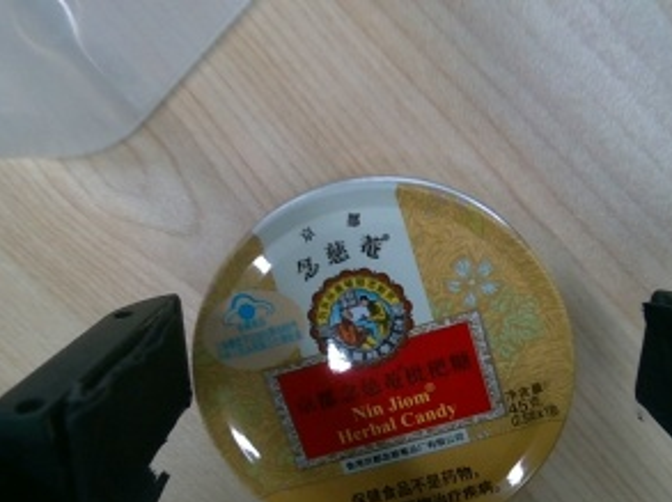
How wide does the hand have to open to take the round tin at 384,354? 6.9 cm.
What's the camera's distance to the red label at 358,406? 9.3 cm.
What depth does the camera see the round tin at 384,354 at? 9.1 cm.
